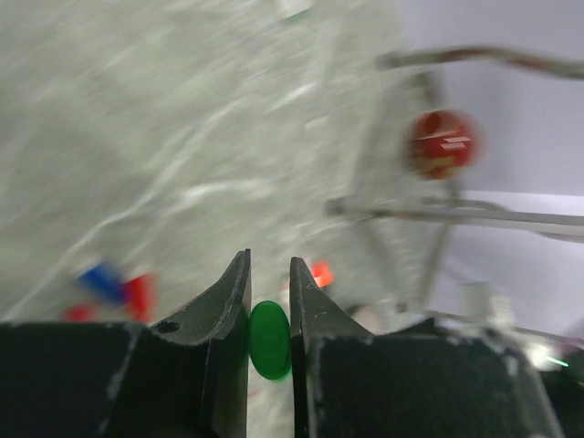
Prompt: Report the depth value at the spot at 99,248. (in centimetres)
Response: 21

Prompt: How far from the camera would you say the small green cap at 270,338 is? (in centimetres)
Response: 12

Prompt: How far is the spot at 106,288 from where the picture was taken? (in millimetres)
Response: 205

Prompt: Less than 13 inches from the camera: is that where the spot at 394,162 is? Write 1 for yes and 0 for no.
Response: 0

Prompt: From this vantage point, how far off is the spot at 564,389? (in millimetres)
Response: 257

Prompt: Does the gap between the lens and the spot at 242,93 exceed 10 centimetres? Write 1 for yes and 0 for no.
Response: 1

